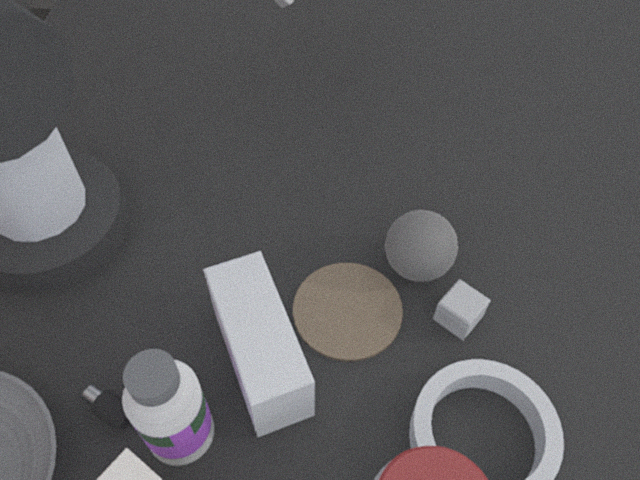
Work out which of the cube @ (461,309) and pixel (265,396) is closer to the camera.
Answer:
pixel (265,396)
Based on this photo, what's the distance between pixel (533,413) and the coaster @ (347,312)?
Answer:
152 mm
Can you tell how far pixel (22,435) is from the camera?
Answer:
428 mm
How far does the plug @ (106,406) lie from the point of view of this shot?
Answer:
429 mm
